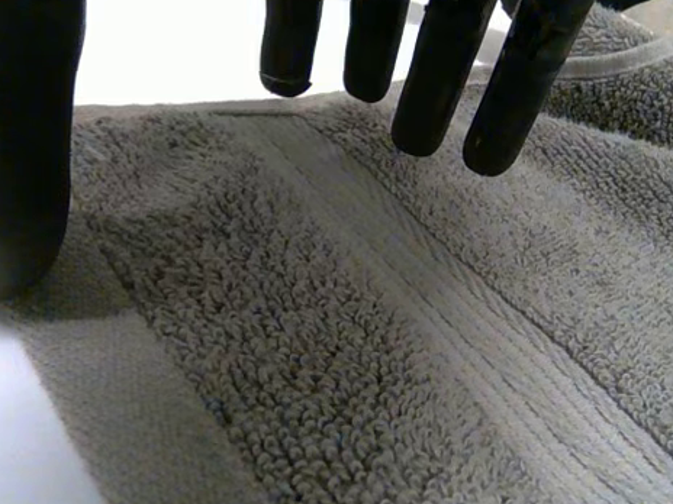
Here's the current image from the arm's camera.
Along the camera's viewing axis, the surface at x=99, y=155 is 13 centimeters out.
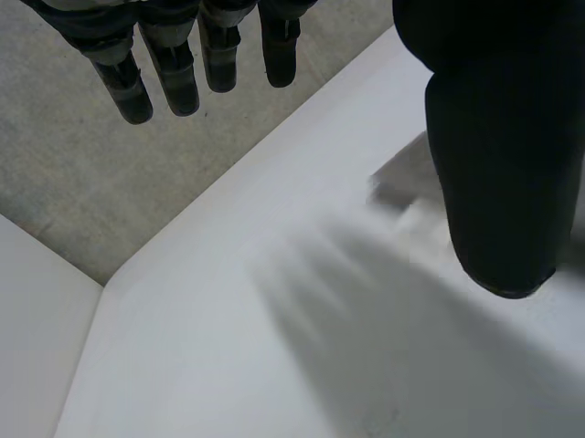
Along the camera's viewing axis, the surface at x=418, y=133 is 31 centimeters out.
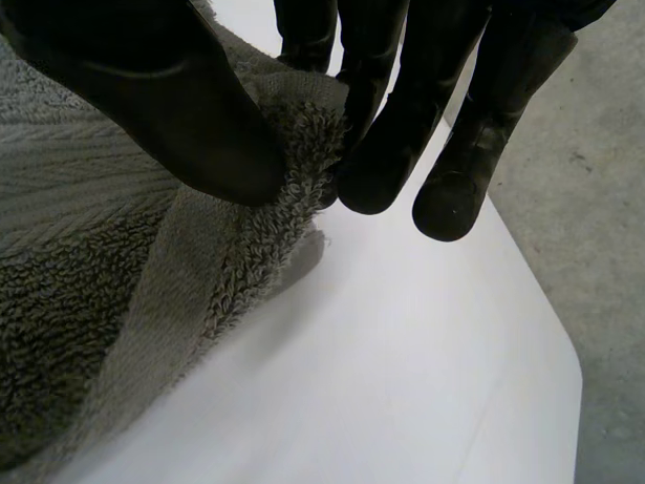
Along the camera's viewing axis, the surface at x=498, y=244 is 48 centimeters out.
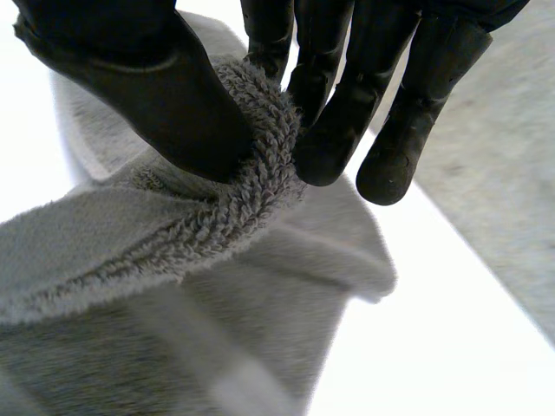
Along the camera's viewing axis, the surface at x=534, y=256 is 58 centimeters out.
